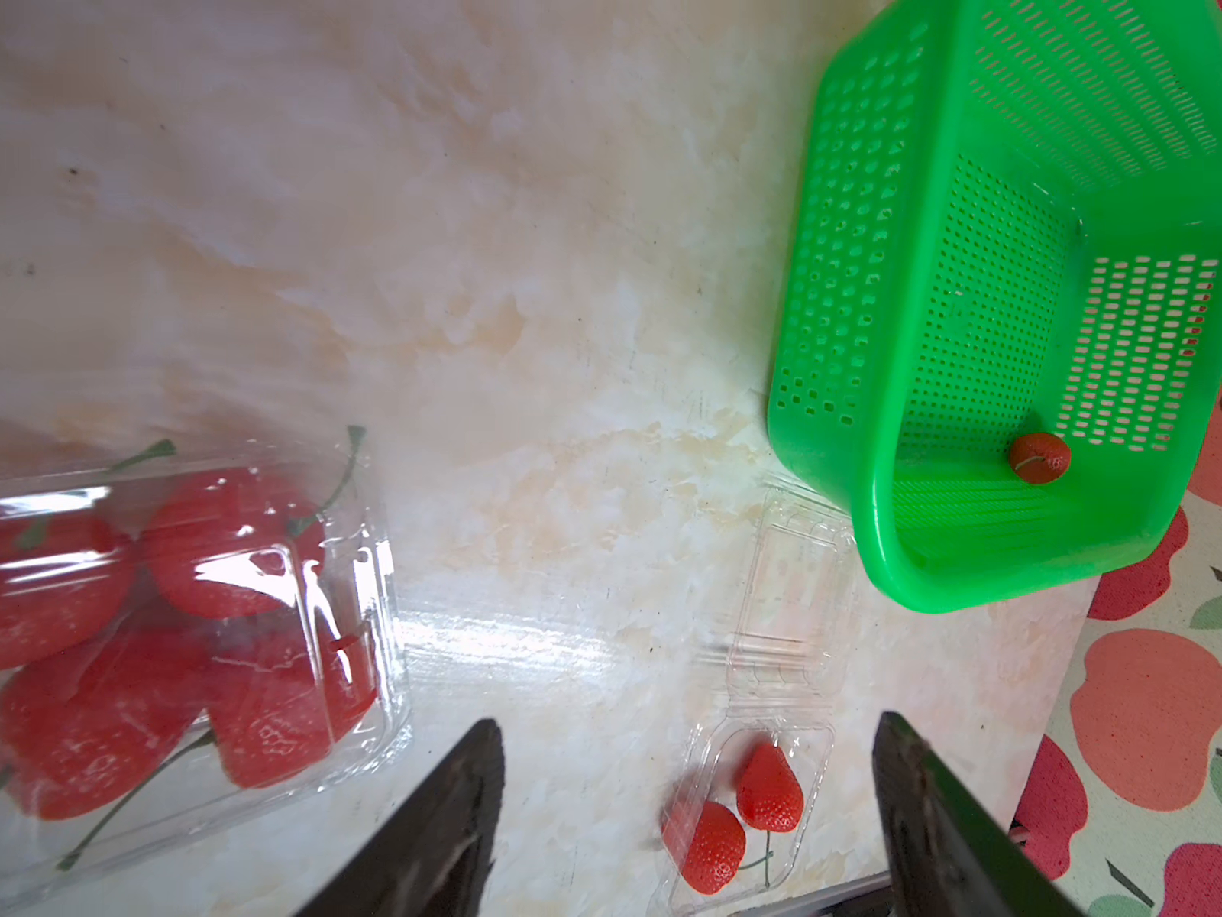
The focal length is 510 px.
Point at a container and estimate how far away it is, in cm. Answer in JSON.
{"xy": [183, 676], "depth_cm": 12.9}
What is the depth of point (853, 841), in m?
0.409
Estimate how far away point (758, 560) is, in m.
0.288
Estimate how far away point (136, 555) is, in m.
0.125
